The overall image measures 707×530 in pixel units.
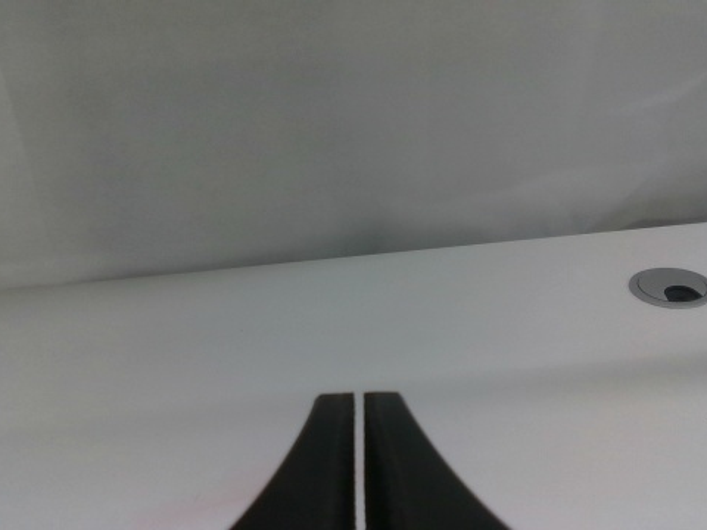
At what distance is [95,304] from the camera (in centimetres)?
56.1

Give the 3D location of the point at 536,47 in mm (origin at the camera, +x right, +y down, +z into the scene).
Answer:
(146, -173, 537)

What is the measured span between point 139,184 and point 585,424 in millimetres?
397

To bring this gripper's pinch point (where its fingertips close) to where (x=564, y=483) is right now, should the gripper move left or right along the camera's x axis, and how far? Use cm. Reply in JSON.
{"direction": "right", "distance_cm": 10.2}

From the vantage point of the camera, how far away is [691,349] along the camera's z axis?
423mm

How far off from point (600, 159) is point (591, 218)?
56 millimetres

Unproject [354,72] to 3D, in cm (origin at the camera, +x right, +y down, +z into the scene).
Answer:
(0.1, -15.3, 53.3)

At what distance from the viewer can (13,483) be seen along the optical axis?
1.237ft

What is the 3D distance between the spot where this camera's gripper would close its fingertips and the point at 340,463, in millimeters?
30

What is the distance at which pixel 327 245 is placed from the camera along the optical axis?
60.4cm

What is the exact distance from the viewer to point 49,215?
0.574 m

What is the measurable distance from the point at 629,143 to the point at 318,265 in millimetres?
289

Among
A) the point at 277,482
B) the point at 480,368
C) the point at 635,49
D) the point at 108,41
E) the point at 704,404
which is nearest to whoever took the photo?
the point at 277,482

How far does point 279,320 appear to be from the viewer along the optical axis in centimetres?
50.7

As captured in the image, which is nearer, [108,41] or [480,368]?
[480,368]

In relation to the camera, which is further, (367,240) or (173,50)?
(367,240)

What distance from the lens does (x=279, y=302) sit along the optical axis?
52.9 cm

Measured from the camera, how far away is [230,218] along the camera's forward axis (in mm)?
585

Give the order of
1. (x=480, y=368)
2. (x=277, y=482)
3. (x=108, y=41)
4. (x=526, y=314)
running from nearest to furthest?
(x=277, y=482) → (x=480, y=368) → (x=526, y=314) → (x=108, y=41)

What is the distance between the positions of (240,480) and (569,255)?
32.4 centimetres

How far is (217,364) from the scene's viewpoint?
1.520 feet

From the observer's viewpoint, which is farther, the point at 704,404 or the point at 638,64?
the point at 638,64

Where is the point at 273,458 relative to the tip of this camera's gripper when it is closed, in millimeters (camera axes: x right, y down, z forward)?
(-49, 78, 256)

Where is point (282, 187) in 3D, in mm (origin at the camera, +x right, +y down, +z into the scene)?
(-62, -67, 574)

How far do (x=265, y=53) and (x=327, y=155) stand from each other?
0.316 ft

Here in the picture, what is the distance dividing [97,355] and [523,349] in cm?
30.5

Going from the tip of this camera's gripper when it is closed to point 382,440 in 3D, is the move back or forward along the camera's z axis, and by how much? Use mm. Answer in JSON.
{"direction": "back", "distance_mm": 23}
